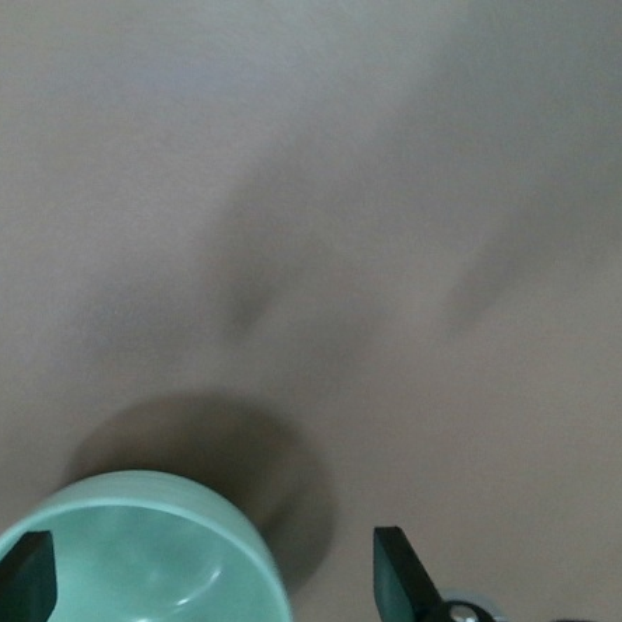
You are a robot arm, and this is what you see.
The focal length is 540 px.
Question: Based on this wrist cam shot, is the green bowl near (139, 590) left of where the TCP is now? (Y/N)
Answer: Y

Question: how far ahead along the gripper direction is the green bowl near (139, 590)
Answer: 0.076 metres

Question: Please report the up or down distance, in the wrist camera image, between the gripper's pointing line and the green bowl near (139, 590).
Answer: down by 0.065 metres

